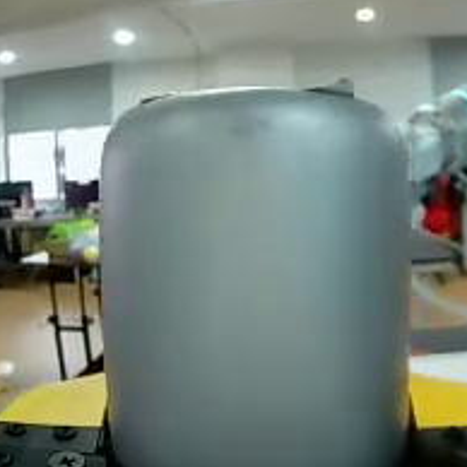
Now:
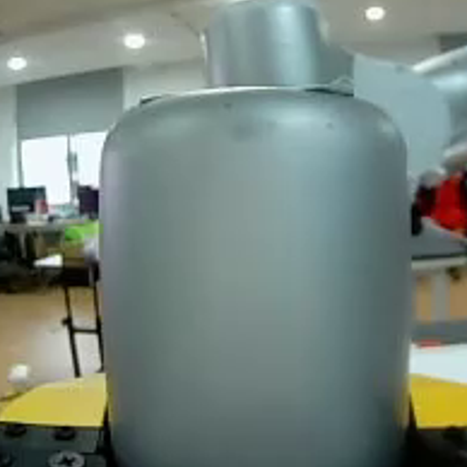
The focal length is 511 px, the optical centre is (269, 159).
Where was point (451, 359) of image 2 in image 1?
[438, 364]
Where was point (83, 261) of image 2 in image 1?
[69, 258]
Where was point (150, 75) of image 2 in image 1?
[139, 72]
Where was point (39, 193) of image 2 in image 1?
[26, 188]
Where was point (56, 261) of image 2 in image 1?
[43, 257]
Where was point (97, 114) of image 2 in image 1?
[84, 109]
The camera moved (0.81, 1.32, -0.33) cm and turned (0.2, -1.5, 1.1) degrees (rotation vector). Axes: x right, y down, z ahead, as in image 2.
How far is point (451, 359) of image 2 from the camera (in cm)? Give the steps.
Match in image 1: (438, 364)
Lens distortion: too large to triangulate
Estimated depth ≈ 65.1 cm
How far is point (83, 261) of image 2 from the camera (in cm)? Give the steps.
Match in image 1: (69, 258)
Lens distortion: too large to triangulate
Estimated depth ≈ 211.5 cm
